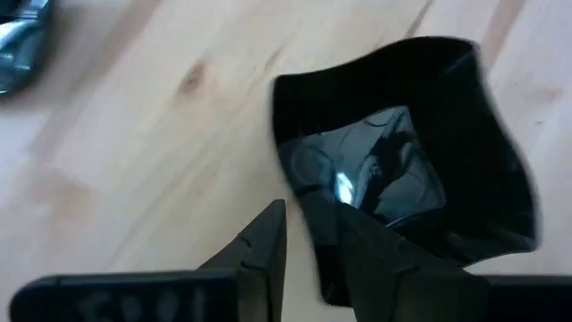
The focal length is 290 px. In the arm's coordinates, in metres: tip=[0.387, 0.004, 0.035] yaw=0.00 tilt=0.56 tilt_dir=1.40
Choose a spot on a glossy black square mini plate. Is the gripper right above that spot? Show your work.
Glossy black square mini plate: at (407, 147)
Going straight down, the gripper lands at: (306, 215)
Gap right in the picture ~ 0.046 m
Gap up in the picture ~ 0.030 m
Picture right, in the arm's axes = (cos(yaw), sin(yaw)) = (cos(0.00), sin(0.00)) = (1.000, 0.000)
Picture up, in the arm's axes = (-sin(yaw), cos(yaw)) = (0.000, 1.000)
Move = gap right * picture right + gap up * picture up = 0.046 * (1.000, 0.000) + 0.030 * (0.000, 1.000) = (0.046, 0.030) m
Target = tip + move = (0.387, 0.004) + (0.046, 0.030) = (0.433, 0.034) m
Distance to move = sqrt(0.046**2 + 0.030**2) = 0.055 m
Lined up (within 0.02 m)? 0.055 >= 0.02, so no
